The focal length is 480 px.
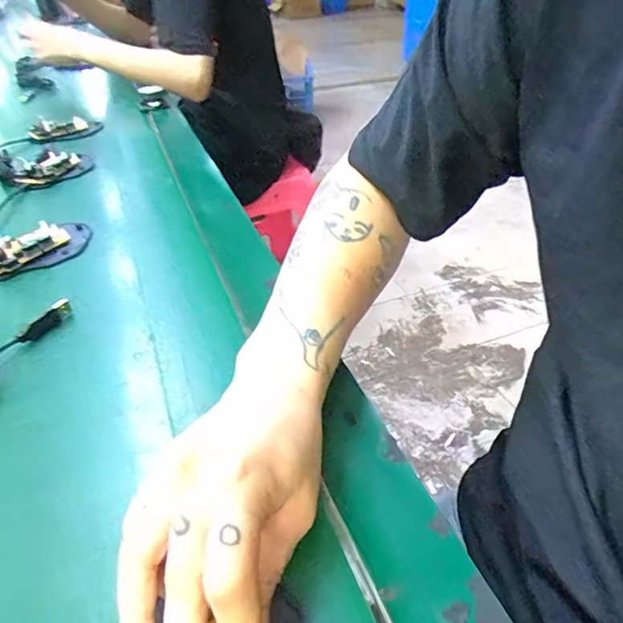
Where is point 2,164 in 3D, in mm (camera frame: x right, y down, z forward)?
(-424, -201, 652)

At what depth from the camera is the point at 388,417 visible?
1256mm

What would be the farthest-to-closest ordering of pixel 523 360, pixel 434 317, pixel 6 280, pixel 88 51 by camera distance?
1. pixel 434 317
2. pixel 523 360
3. pixel 88 51
4. pixel 6 280

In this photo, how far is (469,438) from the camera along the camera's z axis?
3.923 ft

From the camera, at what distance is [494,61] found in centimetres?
22.5

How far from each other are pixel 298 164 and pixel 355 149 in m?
1.049

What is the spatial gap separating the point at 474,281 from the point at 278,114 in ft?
2.916

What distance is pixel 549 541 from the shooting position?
0.978 ft

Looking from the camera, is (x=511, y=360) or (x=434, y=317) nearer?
(x=511, y=360)

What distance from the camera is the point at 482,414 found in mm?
1251

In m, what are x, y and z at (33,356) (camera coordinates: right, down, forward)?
(-0.215, 0.034, 0.369)

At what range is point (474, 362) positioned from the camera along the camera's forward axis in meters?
1.412

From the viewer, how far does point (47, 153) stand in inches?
27.42

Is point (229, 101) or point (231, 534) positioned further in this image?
point (229, 101)

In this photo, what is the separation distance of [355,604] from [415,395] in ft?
3.681

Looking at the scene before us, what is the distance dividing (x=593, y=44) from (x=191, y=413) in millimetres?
290

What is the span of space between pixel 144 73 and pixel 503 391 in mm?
1203

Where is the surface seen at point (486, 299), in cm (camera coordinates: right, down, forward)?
(59.8, -4.3, 163.0)

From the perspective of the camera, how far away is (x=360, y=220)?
33.8 cm

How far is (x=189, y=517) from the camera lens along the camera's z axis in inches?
8.05

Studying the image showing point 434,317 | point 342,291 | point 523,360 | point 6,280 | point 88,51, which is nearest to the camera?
point 342,291

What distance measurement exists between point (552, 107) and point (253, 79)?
1095 millimetres

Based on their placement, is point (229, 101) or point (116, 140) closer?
point (116, 140)
